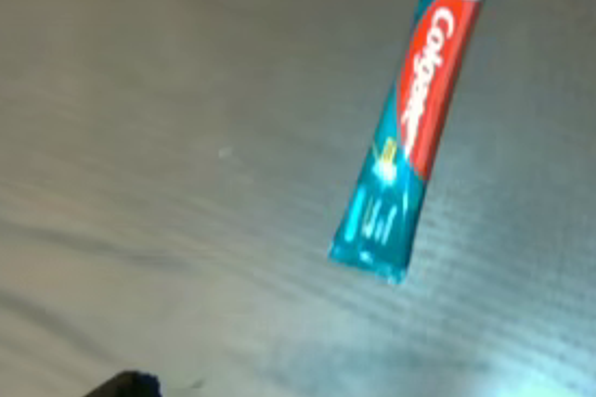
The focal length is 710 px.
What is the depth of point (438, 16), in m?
0.25
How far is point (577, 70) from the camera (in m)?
0.27
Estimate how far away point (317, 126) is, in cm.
29.7
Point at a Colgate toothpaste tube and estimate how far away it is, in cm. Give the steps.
Position in the image: (376, 233)
Endpoints: (390, 89), (448, 109)
Span in the image = √((448 − 390)² + (109 − 89)²) = 61 px
Actual span ≈ 2.3 cm
Depth = focal length × actual span ÷ span in the image = 710 × 2.3 ÷ 61 = 26.8 cm
